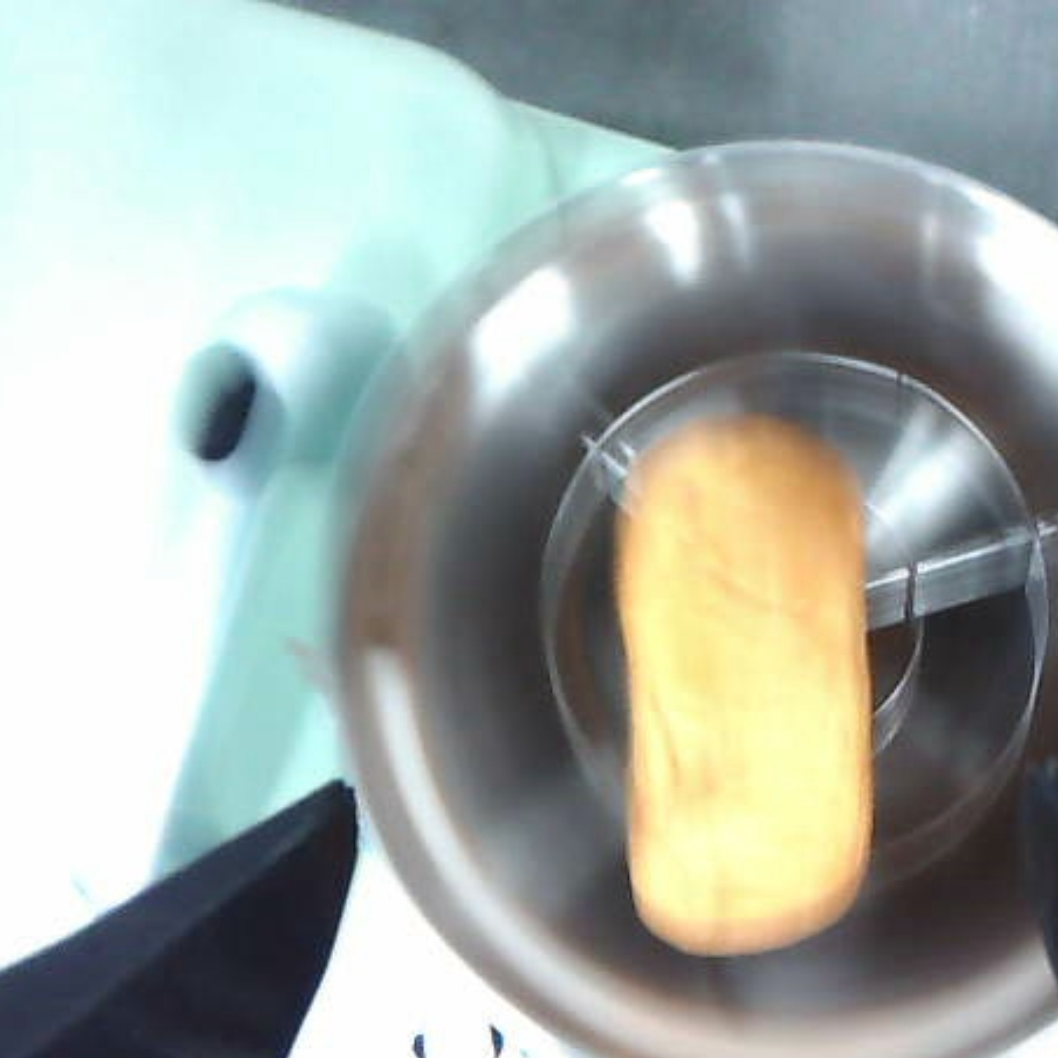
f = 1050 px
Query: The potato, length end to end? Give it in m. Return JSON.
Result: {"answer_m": 0.095}
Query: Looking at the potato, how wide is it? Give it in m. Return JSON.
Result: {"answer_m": 0.041}
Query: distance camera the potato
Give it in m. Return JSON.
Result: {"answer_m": 0.182}
